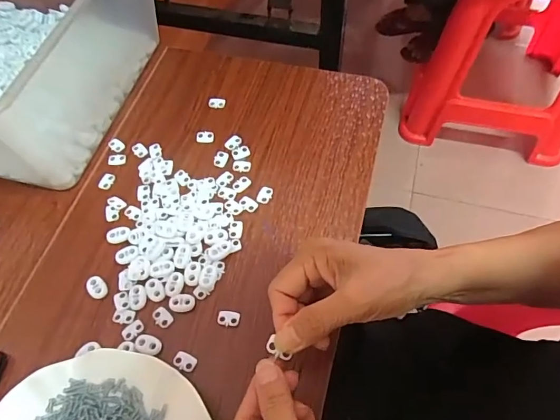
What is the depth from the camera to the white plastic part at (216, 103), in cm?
49.5
